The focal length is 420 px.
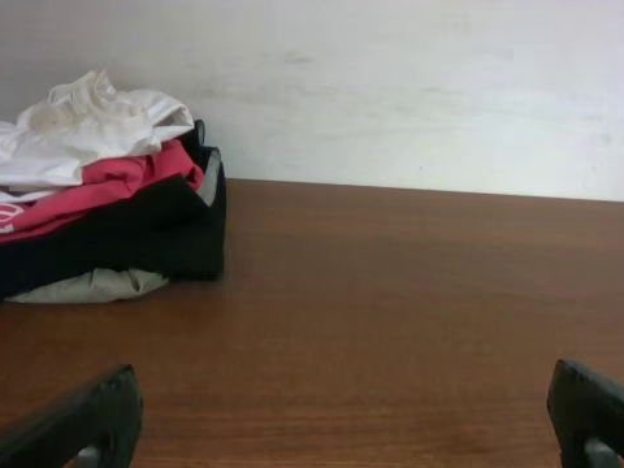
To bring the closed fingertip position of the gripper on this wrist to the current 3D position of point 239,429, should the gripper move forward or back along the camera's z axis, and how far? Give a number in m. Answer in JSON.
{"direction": "forward", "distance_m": 0.183}

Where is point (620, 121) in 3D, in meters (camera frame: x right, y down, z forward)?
(0.441, -0.161, 0.562)

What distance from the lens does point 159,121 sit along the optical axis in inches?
17.89

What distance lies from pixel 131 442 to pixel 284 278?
0.328 m

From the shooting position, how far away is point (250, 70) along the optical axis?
56.0 cm

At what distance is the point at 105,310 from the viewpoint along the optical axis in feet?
1.231

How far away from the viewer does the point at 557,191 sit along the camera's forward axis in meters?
0.621

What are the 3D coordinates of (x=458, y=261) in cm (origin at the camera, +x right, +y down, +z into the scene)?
(16.4, 3.1, 46.0)

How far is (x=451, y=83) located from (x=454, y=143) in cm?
8.4

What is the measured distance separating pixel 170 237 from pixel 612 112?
1.974 ft

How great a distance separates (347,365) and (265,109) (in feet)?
1.264

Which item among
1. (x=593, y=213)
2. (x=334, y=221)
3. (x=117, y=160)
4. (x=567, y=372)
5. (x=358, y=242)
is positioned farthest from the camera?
(x=593, y=213)

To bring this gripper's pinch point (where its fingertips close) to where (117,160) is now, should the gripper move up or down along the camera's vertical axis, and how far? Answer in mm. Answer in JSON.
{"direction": "up", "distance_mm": 102}

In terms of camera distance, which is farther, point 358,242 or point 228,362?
point 358,242

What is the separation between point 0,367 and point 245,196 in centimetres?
32.7

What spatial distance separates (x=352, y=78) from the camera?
55.7 cm

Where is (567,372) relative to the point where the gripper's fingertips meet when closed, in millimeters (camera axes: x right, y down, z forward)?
(47, -5, -10)

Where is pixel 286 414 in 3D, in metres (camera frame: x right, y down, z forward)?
(-0.017, 0.122, 0.289)

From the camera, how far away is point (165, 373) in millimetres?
316

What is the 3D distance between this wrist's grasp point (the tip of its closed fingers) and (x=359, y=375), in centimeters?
23.7

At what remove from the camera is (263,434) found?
0.275 metres

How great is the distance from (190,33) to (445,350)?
1.571 ft

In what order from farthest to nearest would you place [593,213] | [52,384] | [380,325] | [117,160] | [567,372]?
[593,213] → [117,160] → [380,325] → [52,384] → [567,372]

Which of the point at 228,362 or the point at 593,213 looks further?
the point at 593,213

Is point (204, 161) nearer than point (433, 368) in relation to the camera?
No

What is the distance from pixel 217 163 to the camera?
0.579 meters

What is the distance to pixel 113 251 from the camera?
0.376 meters
